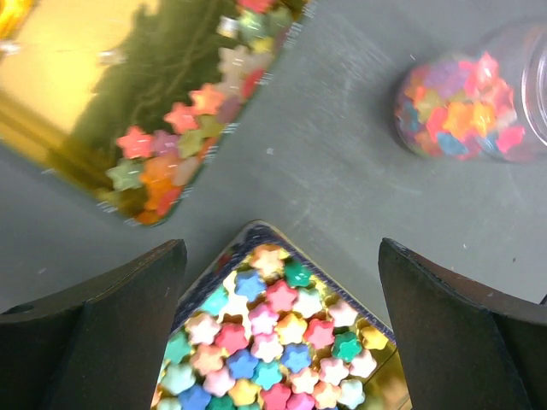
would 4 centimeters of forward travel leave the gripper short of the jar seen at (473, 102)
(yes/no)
yes

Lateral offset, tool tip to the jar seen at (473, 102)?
right 106 millimeters

